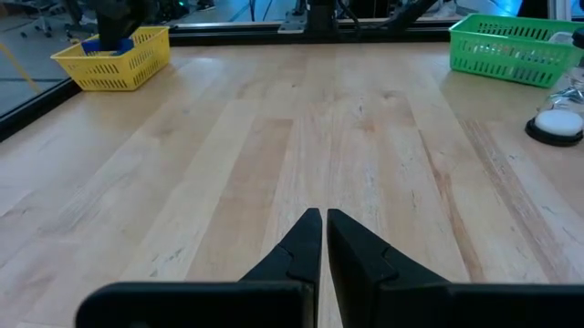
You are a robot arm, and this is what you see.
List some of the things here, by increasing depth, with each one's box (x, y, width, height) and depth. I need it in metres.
- green plastic basket: [450, 14, 134, 73], 0.370 m
- yellow plastic basket: [51, 26, 119, 65], 0.422 m

